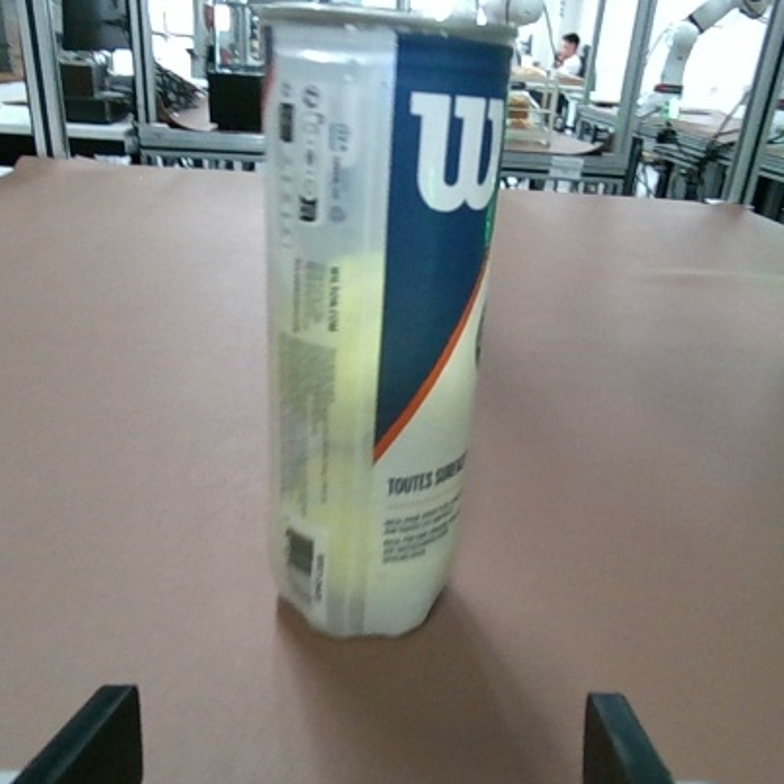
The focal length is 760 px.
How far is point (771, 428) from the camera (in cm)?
49.4
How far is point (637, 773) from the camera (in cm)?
11.8
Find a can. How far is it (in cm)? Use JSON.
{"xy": [386, 100], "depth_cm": 19.8}
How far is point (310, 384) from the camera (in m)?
0.239
